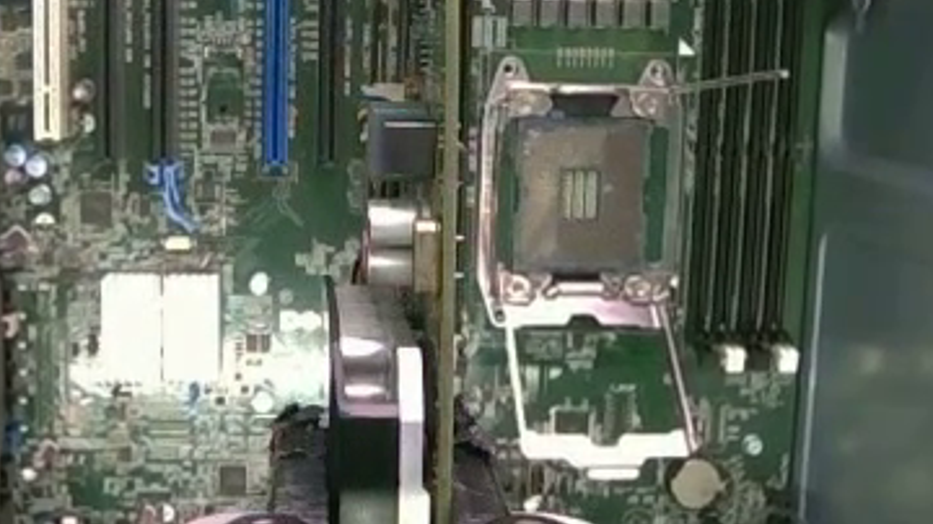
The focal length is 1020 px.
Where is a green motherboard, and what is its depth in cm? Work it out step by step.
Position in the image: (182, 214)
Endpoints: (3, 192), (810, 146)
Apparent size = sqrt((810 - 3)**2 + (192 - 146)**2) = 808 px
Actual size ~ 30.4 cm
Distance = focal length * actual size / apparent size = 1020 * 30.4 / 808 = 38.4 cm
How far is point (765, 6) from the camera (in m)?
0.377
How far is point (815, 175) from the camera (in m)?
0.388
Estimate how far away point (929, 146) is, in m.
0.317
